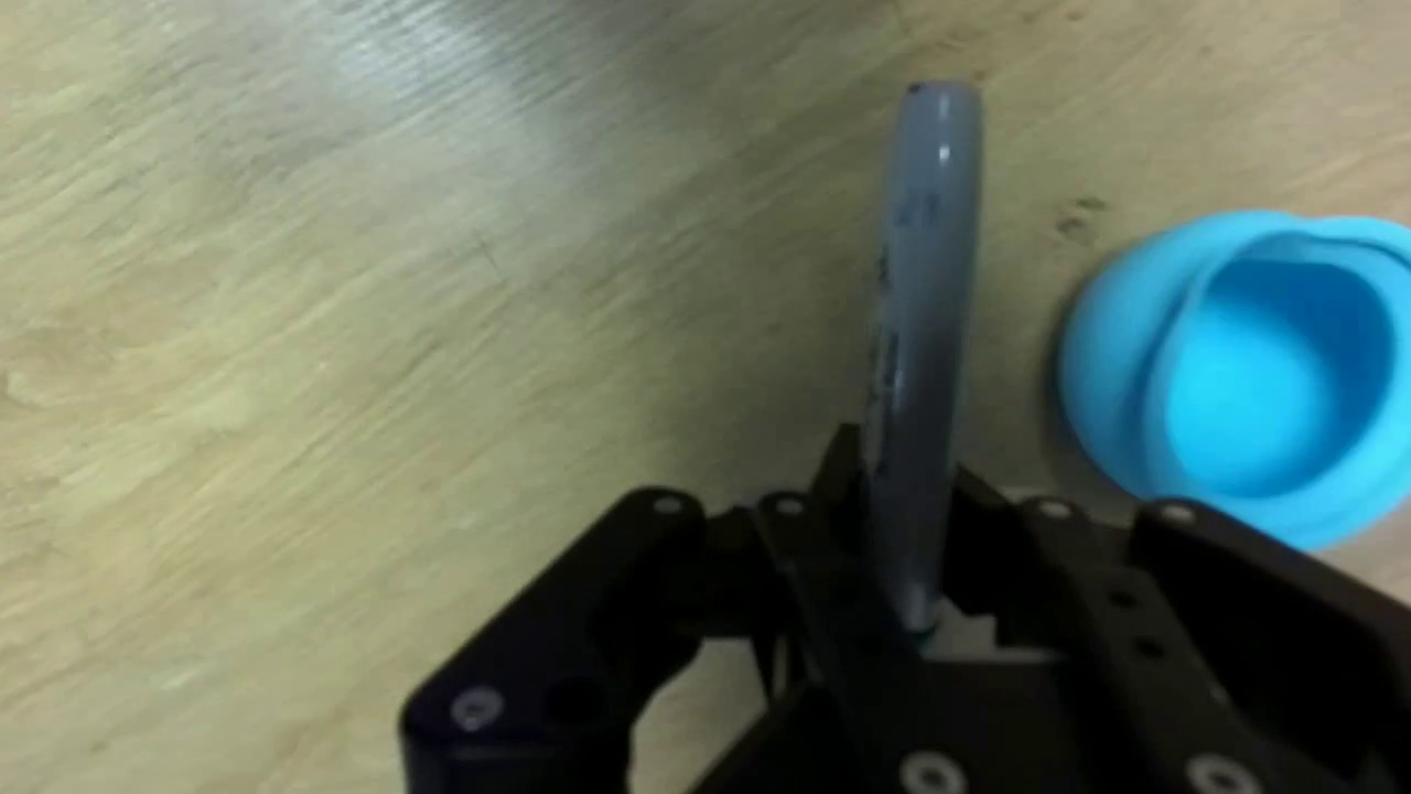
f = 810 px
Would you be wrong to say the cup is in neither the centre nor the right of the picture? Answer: Yes.
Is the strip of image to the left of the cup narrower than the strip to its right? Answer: No.
